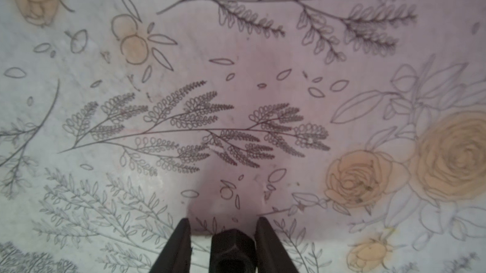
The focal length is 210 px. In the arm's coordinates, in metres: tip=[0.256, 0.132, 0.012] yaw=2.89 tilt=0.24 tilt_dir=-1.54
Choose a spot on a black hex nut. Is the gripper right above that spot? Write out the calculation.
Black hex nut: pixel (233, 255)
Going straight down, the gripper lands at: (221, 228)
Gap right in the image ≈ 0.006 m
Gap up in the image ≈ -0.007 m
Image right, in the arm's axes = (cos(yaw), sin(yaw)) = (cos(2.89), sin(2.89)) = (-0.969, 0.249)
Image up, in the arm's axes = (-sin(yaw), cos(yaw)) = (-0.249, -0.969)
Move = gap right · image right + gap up · image up = 0.006 · (-0.969, 0.249) + (-0.007) · (-0.249, -0.969) = (-0.004, 0.008) m
Target = tip + move = (0.256, 0.132) + (-0.004, 0.008) = (0.252, 0.140) m
Distance to move = √((-0.004)² + 0.008²) = 0.009 m
Lined up (within 0.02 m)? 0.009 < 0.02, so yes
